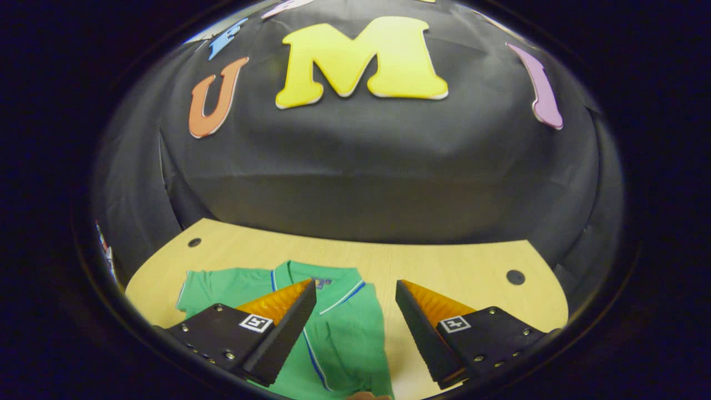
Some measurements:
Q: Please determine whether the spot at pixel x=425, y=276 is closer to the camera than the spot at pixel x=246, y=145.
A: yes
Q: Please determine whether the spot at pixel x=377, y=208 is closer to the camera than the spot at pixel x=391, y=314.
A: no
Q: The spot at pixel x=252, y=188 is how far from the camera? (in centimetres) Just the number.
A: 40
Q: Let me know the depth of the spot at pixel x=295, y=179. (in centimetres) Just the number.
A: 37
